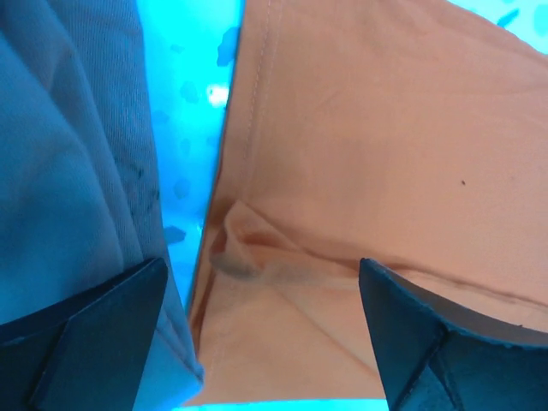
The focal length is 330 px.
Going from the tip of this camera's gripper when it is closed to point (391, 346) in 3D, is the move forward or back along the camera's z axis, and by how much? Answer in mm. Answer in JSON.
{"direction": "back", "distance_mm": 42}

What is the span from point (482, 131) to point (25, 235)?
0.24m

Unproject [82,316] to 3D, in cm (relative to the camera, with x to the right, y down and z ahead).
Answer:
(-5.0, 2.7, 8.3)

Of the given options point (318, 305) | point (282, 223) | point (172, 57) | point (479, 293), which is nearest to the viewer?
point (172, 57)

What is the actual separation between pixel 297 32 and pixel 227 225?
0.10 m

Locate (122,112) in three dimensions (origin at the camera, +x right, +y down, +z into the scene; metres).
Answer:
(-0.058, -0.035, 0.122)

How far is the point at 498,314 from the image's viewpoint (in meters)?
0.28

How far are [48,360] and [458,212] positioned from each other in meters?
0.24

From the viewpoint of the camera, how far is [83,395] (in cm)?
8.4

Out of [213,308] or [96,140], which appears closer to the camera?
[96,140]

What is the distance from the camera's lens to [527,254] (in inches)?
10.61

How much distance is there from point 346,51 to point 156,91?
97 millimetres

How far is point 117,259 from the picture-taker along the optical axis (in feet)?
0.37

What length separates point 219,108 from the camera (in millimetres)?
164

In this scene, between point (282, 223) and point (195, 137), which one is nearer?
point (195, 137)

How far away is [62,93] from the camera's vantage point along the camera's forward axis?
10.0 cm

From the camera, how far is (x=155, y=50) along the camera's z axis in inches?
5.78

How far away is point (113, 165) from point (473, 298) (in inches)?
10.84

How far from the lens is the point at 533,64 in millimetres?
207

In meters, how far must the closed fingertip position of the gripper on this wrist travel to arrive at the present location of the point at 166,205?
0.06

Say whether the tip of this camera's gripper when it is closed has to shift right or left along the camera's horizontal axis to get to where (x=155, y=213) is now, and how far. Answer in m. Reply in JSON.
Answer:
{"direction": "left", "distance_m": 0.043}

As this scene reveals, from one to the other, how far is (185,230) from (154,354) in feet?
0.21

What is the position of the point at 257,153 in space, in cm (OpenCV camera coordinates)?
(-1.2, -2.9, 17.7)

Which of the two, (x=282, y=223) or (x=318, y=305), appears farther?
(x=318, y=305)

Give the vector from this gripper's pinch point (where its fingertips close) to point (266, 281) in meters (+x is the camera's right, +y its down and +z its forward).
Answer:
(0.000, 0.020, 0.057)

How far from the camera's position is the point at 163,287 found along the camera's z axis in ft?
0.47

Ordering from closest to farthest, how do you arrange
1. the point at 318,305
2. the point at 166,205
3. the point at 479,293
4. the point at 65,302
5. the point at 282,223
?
1. the point at 65,302
2. the point at 166,205
3. the point at 282,223
4. the point at 318,305
5. the point at 479,293
